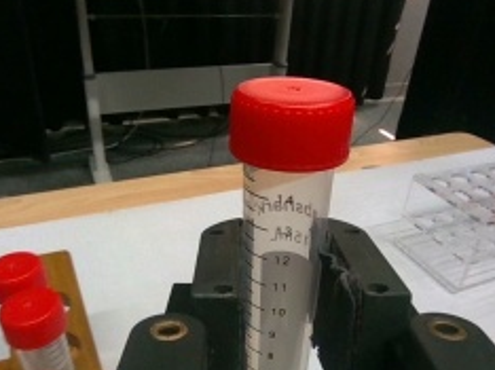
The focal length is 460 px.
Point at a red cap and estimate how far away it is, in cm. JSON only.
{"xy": [290, 111], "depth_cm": 6.8}
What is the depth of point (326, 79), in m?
2.499
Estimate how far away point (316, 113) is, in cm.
6.8
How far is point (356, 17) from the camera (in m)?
2.366
